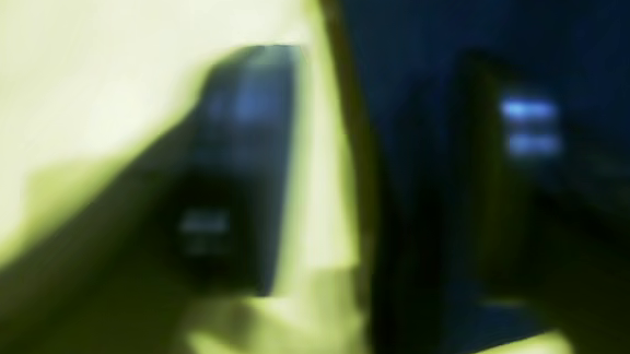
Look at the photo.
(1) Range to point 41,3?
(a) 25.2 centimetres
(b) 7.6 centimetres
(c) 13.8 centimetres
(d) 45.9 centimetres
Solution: c
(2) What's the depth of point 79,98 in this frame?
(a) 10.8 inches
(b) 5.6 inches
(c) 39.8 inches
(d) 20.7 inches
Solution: b
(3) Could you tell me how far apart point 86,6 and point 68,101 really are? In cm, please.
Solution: 2.2 centimetres
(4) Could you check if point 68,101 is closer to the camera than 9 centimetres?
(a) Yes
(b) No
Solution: b
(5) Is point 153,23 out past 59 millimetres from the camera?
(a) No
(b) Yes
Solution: b
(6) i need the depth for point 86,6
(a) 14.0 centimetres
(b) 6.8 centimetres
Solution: a
